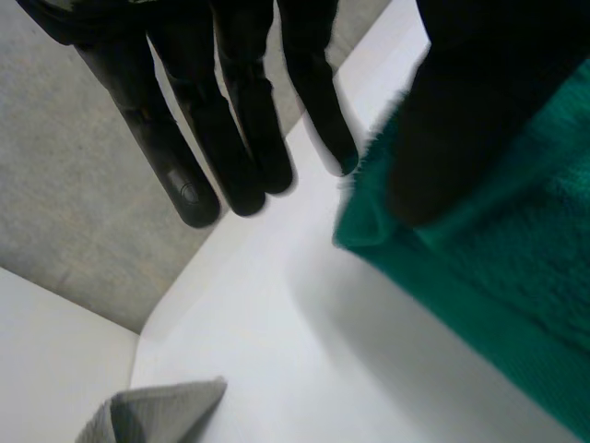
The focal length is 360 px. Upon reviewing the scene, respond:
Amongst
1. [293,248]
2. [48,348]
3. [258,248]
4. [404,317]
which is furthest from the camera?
[48,348]

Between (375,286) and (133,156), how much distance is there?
44.7 centimetres

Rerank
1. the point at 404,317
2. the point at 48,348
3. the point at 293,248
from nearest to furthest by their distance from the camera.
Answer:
1. the point at 404,317
2. the point at 293,248
3. the point at 48,348

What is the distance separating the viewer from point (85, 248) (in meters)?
0.533

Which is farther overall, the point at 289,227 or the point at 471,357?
the point at 289,227

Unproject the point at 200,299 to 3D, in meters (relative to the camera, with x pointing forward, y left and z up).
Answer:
(0.413, 0.109, -0.085)

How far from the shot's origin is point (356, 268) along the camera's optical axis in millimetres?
217

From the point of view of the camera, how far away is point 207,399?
0.799 feet

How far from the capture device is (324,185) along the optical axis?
12.99 inches

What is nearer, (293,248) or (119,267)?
(293,248)

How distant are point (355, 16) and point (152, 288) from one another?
53.5 centimetres

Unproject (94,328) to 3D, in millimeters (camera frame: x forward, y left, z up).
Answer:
(513, 288, -148)

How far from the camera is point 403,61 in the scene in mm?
360

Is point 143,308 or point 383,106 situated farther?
point 143,308

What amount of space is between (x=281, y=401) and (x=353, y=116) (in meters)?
0.284

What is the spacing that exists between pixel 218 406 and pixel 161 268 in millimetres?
368

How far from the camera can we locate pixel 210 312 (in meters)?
0.363

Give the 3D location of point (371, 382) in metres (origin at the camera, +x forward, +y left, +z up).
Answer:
(0.161, -0.034, -0.070)

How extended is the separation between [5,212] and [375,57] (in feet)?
1.747

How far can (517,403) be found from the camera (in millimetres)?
113

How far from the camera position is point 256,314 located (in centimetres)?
28.1

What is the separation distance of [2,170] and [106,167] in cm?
12.6

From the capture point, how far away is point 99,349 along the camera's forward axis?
1.568ft
